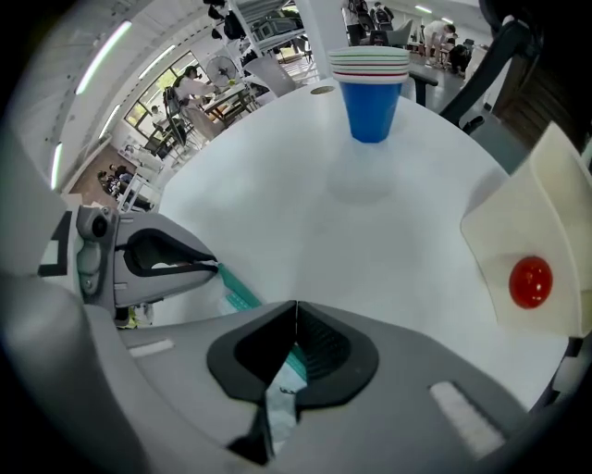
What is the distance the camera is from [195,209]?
205 millimetres

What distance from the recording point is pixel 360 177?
13.1 centimetres

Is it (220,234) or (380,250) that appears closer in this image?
(380,250)

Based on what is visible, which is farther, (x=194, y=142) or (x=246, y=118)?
(x=194, y=142)

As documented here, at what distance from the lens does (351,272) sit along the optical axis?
10.5 cm

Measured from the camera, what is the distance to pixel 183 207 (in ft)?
0.739

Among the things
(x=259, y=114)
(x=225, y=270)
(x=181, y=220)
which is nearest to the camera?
(x=225, y=270)

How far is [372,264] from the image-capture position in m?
0.102

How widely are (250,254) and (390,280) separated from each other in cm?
13.0

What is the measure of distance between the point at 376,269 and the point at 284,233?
0.289ft

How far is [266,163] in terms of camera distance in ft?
0.603

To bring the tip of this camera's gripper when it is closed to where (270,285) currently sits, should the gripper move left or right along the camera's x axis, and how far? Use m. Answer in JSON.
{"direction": "left", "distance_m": 0.020}

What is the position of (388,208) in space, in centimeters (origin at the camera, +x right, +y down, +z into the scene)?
(8.0, -2.2, 11.2)

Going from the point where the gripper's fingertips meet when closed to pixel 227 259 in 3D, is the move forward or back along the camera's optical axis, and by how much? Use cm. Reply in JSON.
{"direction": "forward", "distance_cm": 4.0}

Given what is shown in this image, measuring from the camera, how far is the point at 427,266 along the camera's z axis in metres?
0.086

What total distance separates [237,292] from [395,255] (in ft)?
0.448

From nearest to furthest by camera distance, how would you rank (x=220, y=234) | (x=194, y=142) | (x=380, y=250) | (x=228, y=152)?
1. (x=380, y=250)
2. (x=220, y=234)
3. (x=228, y=152)
4. (x=194, y=142)

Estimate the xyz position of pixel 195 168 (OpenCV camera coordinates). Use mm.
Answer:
(-248, -152, 270)

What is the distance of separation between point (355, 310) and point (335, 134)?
20.6cm

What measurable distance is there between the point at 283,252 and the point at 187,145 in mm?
4596

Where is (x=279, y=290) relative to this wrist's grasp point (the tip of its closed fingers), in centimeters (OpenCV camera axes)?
(-1.1, -0.3, 1.1)

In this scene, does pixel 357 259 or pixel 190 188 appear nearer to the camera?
pixel 357 259

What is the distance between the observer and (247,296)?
0.367 ft

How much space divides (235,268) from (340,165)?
16.1cm

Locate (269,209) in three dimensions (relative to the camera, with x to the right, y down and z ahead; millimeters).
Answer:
(-34, -26, 152)

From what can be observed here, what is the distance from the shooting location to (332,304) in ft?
0.330

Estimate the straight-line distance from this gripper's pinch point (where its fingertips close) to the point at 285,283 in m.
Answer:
0.015
